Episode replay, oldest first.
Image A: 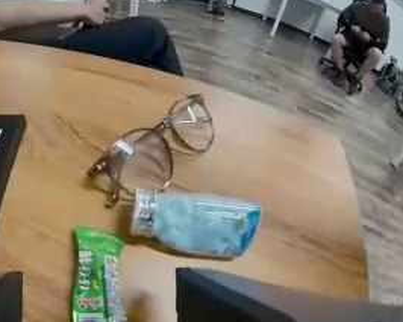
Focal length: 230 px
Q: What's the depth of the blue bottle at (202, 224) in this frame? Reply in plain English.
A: The camera's distance to the blue bottle at (202, 224) comes out to 14.8 cm.
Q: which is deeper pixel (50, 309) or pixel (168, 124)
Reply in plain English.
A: As for pixel (50, 309) and pixel (168, 124), the farther away is pixel (168, 124).
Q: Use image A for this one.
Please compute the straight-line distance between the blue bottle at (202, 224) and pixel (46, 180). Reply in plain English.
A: The direct distance between the blue bottle at (202, 224) and pixel (46, 180) works out to 12.0 cm.
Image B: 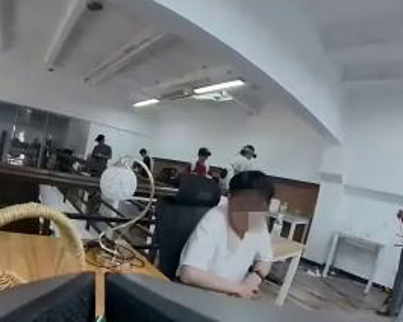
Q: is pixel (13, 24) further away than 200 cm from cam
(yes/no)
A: yes
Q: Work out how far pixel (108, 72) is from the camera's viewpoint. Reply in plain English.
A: In camera coordinates, pixel (108, 72) has a depth of 497.8 cm.
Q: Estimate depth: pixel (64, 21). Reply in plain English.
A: Relative to the camera, pixel (64, 21) sits at a depth of 334.3 cm.
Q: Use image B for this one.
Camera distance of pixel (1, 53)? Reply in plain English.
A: Looking through the camera, pixel (1, 53) is about 393.3 cm away.
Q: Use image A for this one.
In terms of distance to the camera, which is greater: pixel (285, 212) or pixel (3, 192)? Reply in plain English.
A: Of pixel (285, 212) and pixel (3, 192), the one sitting further away is pixel (285, 212).
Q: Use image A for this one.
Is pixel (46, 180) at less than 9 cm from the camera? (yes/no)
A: no
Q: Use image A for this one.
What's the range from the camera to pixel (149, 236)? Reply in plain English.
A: Pixel (149, 236) appears at a camera distance of 14.3 cm.
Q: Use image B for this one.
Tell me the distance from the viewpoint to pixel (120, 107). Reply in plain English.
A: The distance from the camera to pixel (120, 107) is 614.2 cm.
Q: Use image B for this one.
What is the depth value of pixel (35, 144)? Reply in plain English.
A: From where the picture was taken, pixel (35, 144) is about 487.5 cm away.
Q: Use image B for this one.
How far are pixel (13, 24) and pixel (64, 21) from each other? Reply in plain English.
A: From pixel (13, 24) to pixel (64, 21) it is 141.7 cm.
